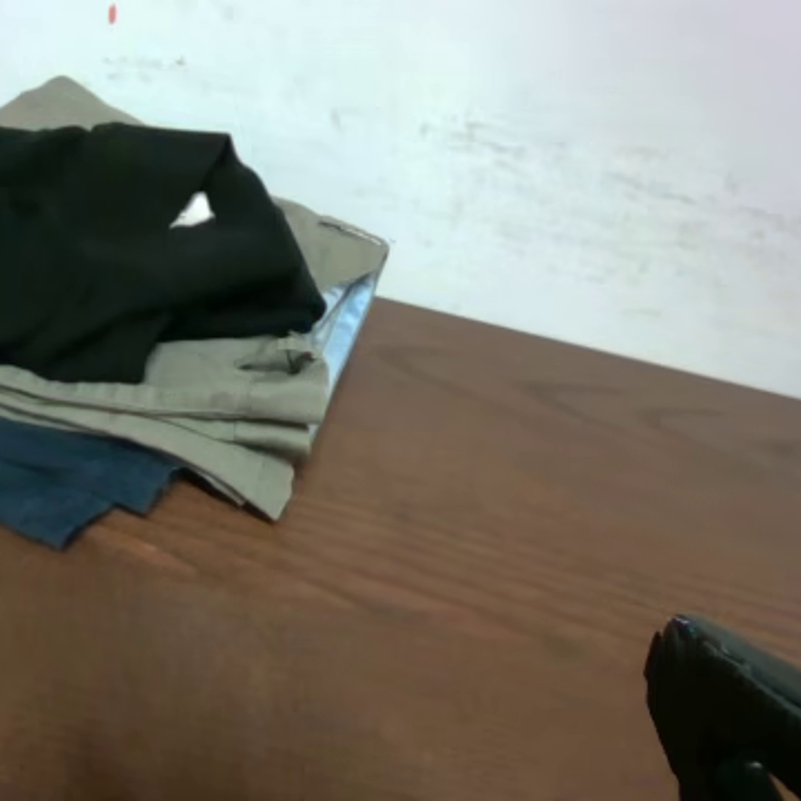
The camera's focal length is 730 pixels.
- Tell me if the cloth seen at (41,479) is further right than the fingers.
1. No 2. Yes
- 1
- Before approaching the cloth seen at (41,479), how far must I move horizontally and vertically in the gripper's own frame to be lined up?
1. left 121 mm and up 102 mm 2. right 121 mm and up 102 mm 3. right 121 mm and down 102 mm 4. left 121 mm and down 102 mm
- 4
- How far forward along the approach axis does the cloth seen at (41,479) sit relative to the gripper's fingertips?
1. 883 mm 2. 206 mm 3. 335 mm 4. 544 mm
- 2
